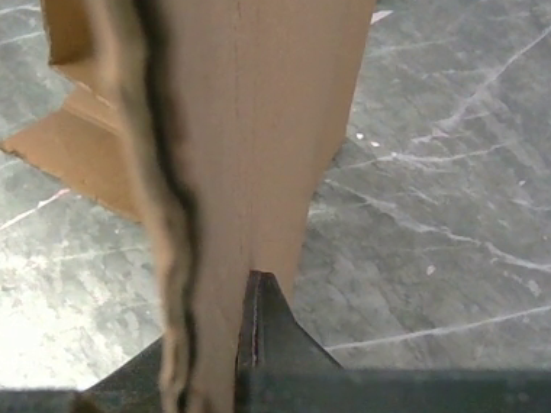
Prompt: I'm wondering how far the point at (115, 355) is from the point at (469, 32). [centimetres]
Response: Around 29.6 centimetres.

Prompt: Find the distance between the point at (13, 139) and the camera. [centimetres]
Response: Around 41.1 centimetres.

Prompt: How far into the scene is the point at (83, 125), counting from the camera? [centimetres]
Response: Around 41.0 centimetres.

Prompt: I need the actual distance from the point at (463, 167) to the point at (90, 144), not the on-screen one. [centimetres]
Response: Around 23.2 centimetres.

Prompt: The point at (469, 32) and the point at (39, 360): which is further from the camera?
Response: The point at (469, 32).

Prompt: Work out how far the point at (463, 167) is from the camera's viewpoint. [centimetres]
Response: Around 36.9 centimetres.

